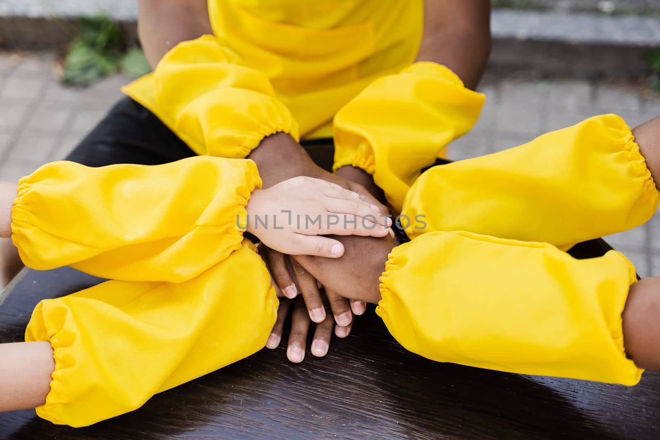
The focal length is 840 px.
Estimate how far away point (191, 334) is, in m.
0.785
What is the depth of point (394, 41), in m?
1.071
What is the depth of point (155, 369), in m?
0.775
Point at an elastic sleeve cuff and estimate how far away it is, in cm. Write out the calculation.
Location: (503, 307)
Edges: (382, 283), (622, 327)
Span in the image = √((622 − 382)² + (327 − 283)²) = 244 px
Actual span ≈ 22.0 cm
Depth = focal length × actual span / span in the image = 840 × 22.0 / 244 = 75.7 cm
